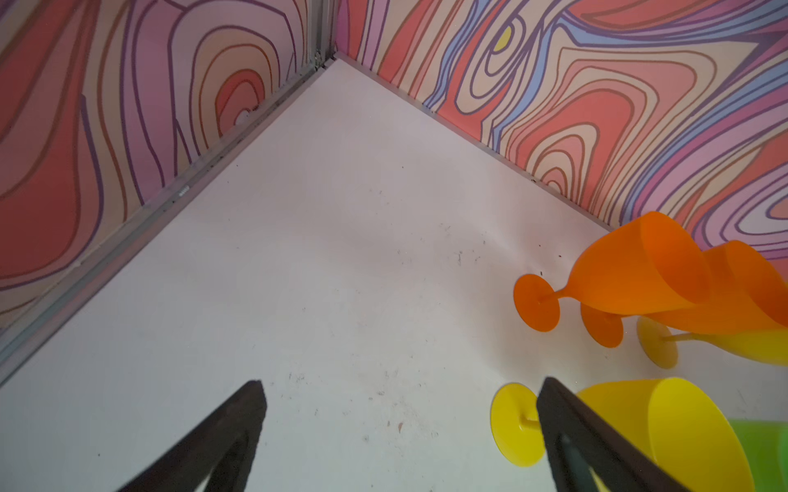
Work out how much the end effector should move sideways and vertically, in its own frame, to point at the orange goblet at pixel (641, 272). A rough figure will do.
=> right: 21cm / down: 4cm
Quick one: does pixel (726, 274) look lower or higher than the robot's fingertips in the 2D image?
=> higher
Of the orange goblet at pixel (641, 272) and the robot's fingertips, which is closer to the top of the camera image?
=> the orange goblet at pixel (641, 272)
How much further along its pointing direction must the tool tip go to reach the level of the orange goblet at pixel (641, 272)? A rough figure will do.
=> 13cm
